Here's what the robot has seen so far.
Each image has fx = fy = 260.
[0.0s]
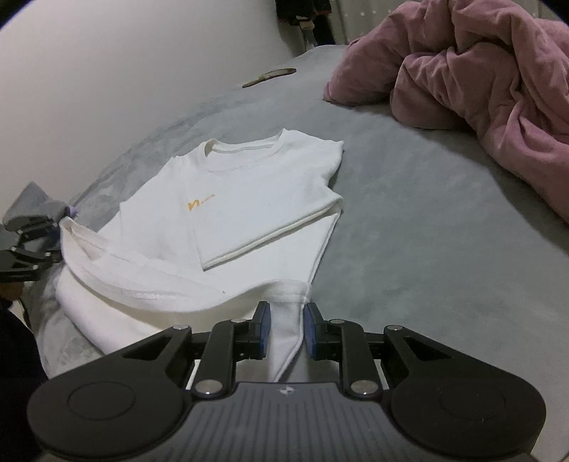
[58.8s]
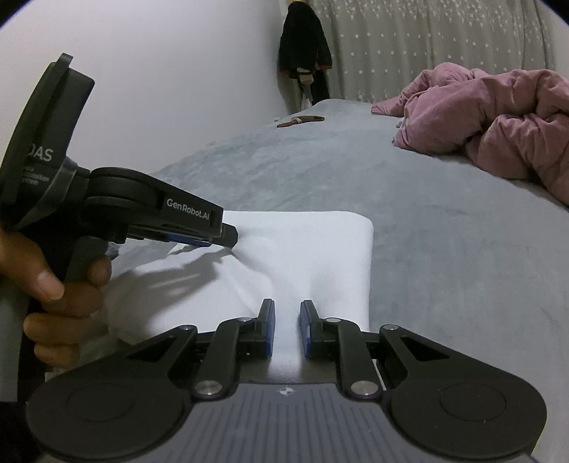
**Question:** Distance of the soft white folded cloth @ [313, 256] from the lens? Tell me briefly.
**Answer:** Estimated at 17.1 cm.

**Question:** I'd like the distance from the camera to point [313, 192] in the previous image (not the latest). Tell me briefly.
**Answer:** It's roughly 24.5 cm from the lens.

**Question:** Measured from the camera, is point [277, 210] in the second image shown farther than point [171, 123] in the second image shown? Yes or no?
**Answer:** No

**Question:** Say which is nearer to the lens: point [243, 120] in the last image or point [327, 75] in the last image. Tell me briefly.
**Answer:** Point [243, 120] in the last image is closer to the camera.

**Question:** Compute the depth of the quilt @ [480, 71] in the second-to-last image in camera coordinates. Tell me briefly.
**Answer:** 18.0 cm, roughly.

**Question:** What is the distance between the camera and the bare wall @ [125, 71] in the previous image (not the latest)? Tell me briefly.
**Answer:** That's 95.4 cm.

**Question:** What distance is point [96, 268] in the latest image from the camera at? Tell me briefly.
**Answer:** Looks like 12.6 cm.

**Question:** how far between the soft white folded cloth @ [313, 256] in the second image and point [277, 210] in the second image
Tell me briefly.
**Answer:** ~16.1 cm

